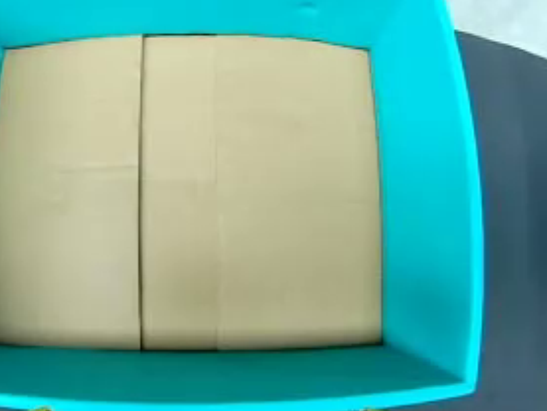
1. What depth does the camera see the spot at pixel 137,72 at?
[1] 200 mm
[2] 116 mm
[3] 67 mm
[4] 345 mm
4
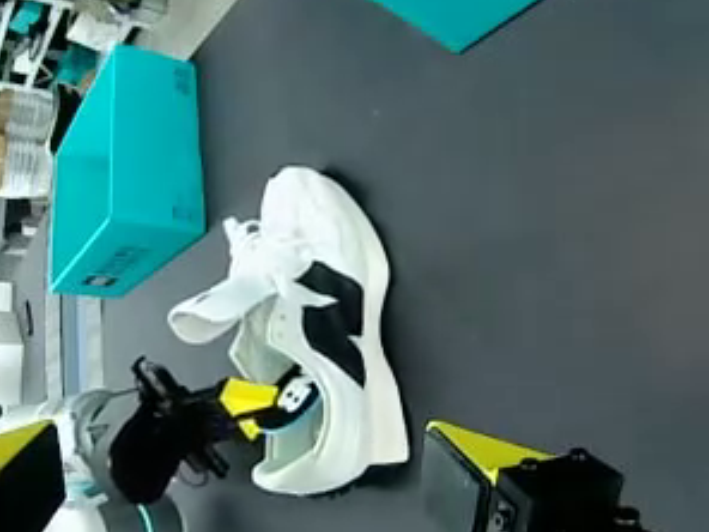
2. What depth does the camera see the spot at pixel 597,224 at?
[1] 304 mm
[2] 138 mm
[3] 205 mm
1
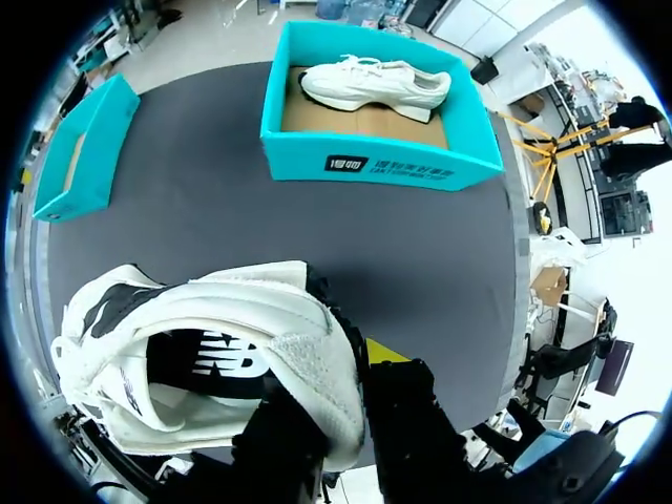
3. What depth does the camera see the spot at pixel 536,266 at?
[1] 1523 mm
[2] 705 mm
1
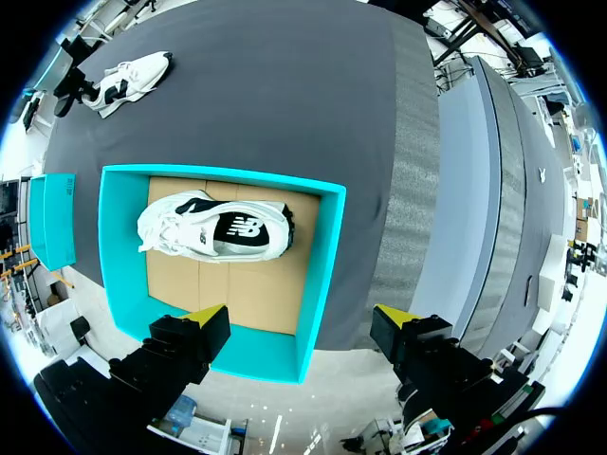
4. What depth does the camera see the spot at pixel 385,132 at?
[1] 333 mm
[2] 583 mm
1
